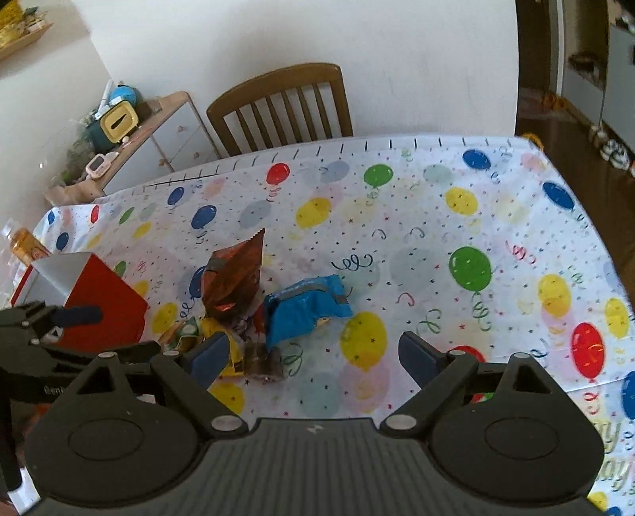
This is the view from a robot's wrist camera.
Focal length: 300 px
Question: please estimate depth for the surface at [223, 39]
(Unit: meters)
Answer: 0.789 meters

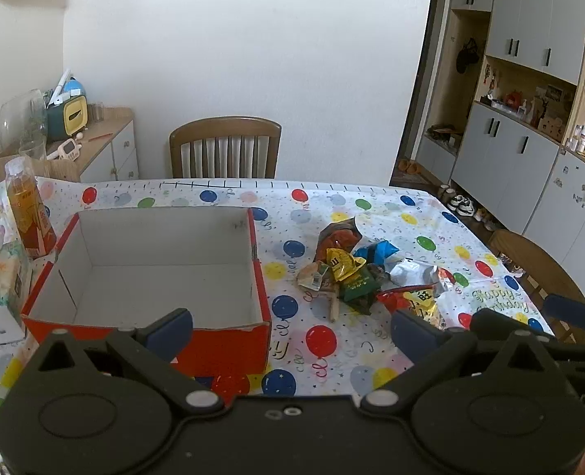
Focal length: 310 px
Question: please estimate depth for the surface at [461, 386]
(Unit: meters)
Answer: 0.056 meters

